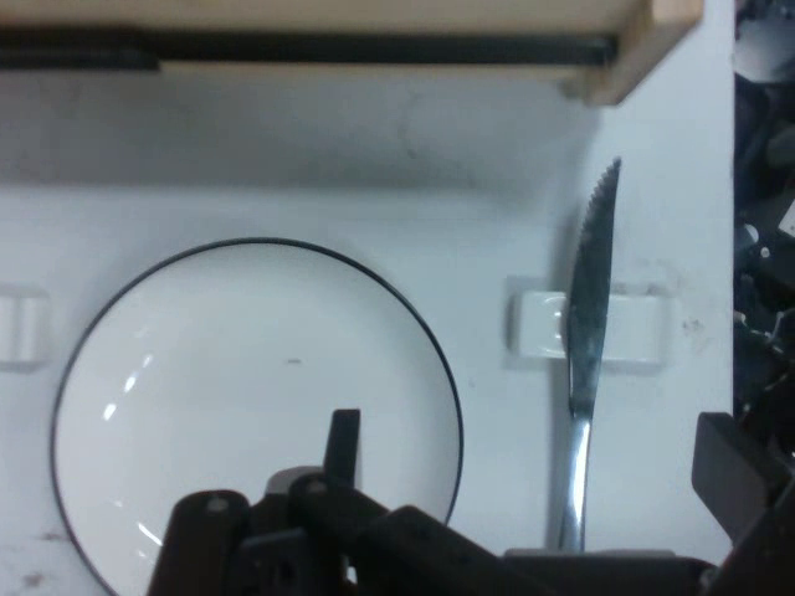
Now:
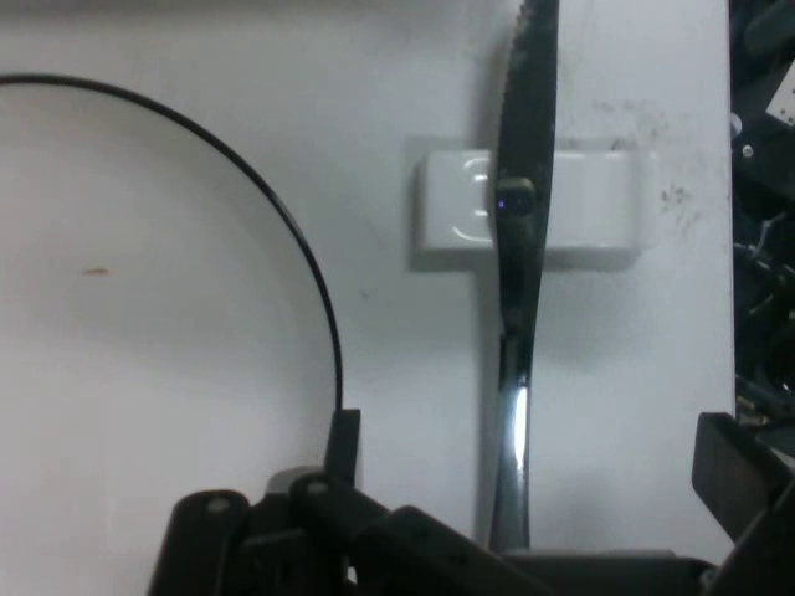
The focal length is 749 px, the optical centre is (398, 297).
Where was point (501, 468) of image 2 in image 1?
[564, 514]
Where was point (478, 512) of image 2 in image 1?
[548, 542]
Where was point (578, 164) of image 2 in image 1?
[625, 304]
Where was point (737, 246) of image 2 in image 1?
[755, 332]
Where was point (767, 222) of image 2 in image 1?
[780, 313]
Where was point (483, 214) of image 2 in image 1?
[558, 337]
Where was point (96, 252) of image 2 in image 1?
[293, 348]
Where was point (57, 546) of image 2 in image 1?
hidden
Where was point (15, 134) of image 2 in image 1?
[245, 268]
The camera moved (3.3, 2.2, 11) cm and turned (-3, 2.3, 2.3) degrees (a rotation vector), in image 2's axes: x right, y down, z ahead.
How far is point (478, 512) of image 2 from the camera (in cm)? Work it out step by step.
Same point in image 1: (548, 542)
Lens distortion: small
With the camera's turn undone = (548, 542) rotated by (3, -2.3, -2.3) degrees = (524, 492)
Disparity in x = 524 − 478 = 46 px
Pixels from centre = 524 − 398 = 126 px
Depth = (focal length × move right − pixels from centre × move ahead) ÷ disparity = (749 × 3.3 − 126 × 11) ÷ 46 = (2471.7 − 1386) ÷ 46 = 1085.7 ÷ 46 = 23.6 cm
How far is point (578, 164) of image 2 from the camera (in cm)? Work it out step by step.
Same point in image 1: (625, 304)
Lens distortion: small
With the camera's turn undone = (625, 304) rotated by (3, -2.3, -2.3) degrees = (592, 256)
Disparity in y = 256 − 164 = 92 px
Pixels from centre = 256 − 297 = -41 px
Depth = (focal length × move down − pixels from centre × move ahead) ÷ disparity = (749 × 2.2 − (-41) × 11) ÷ 92 = (1647.8 − (-451)) ÷ 92 = 2098.8 ÷ 92 = 22.8 cm
